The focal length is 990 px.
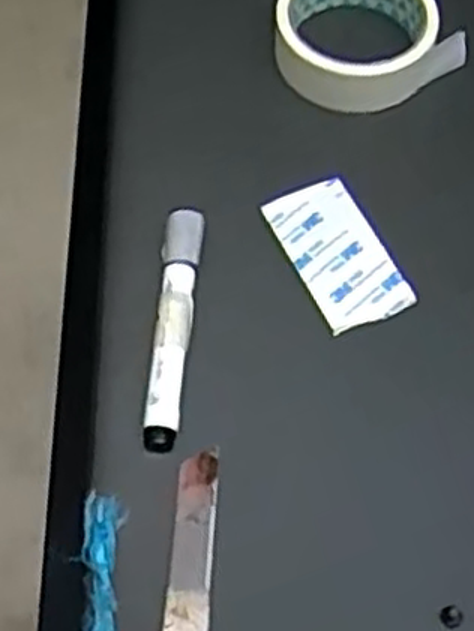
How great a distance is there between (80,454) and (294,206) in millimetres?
185

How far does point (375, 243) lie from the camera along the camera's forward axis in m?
0.534

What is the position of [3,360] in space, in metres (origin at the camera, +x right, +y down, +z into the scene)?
(-0.366, 0.072, 1.581)

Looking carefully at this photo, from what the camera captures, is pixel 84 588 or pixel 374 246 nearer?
pixel 84 588

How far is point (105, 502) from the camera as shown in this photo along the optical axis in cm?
45.3

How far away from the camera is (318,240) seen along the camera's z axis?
53.3 cm

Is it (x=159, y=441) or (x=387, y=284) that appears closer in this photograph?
(x=159, y=441)

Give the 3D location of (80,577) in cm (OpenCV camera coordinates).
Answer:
(-6.8, 11.4, 42.9)

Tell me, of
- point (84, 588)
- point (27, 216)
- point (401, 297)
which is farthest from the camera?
point (27, 216)

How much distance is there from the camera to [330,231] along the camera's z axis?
0.536 meters

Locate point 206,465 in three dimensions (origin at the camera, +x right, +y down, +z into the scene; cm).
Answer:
(-1.4, 7.1, 46.9)

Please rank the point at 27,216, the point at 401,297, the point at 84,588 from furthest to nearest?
the point at 27,216 → the point at 401,297 → the point at 84,588

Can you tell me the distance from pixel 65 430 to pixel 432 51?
30.6 centimetres

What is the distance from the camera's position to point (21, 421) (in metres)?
1.520

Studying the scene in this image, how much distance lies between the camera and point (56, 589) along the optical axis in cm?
42.8

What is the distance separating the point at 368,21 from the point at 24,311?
41.97 inches

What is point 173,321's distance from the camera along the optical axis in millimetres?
489

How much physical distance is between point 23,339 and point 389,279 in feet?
3.755

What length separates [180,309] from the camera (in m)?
0.496

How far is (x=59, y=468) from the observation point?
45.4cm

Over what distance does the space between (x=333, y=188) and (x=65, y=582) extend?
0.843 feet

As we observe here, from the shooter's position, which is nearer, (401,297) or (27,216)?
(401,297)

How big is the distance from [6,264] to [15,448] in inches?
13.00
